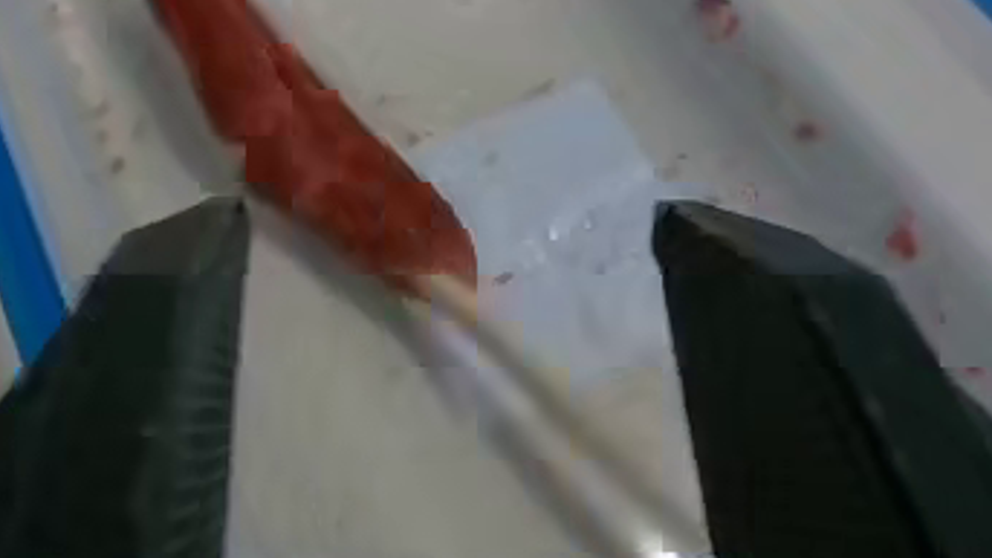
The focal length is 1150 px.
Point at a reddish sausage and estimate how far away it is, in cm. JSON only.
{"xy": [284, 105], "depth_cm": 19.6}
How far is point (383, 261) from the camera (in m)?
0.184
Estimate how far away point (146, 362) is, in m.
0.072
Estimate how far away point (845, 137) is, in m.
0.196
